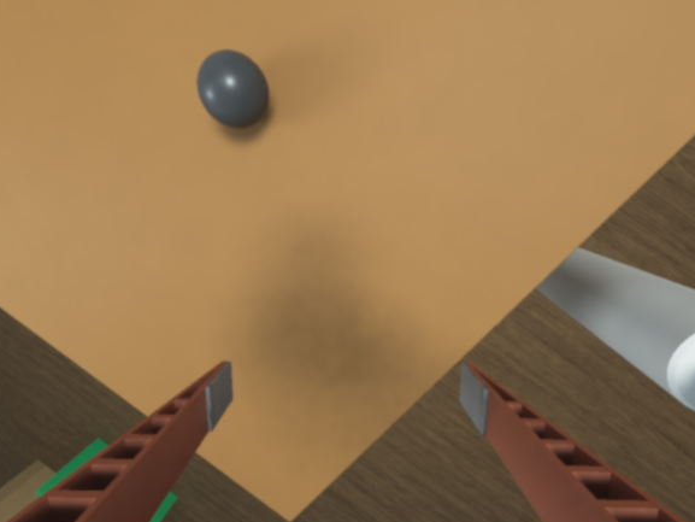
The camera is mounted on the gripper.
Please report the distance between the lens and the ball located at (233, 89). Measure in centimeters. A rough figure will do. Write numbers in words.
Twenty-one centimetres.
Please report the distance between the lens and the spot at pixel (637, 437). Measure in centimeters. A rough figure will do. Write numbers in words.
One hundred twenty-four centimetres.
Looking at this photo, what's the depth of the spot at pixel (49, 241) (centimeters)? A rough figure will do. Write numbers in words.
Thirty-five centimetres.
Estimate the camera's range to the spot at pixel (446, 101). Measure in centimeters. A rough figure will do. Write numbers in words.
Twenty-three centimetres.
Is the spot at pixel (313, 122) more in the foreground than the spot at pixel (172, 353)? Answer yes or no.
Yes.
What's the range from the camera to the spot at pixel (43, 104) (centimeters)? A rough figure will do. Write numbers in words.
Thirty centimetres.
